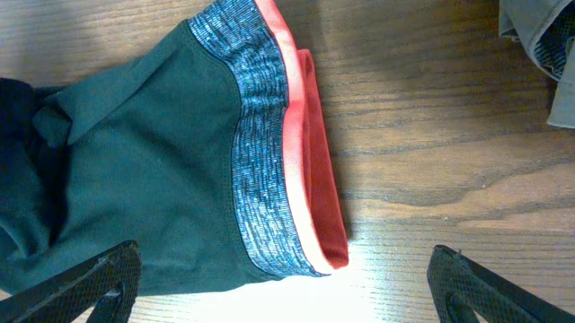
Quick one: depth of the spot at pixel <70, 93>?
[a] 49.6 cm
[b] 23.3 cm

[b]

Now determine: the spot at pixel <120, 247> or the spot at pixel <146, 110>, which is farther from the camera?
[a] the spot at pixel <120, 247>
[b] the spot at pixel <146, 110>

[b]

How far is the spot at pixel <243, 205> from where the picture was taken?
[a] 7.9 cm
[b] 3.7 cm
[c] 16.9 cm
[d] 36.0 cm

[c]

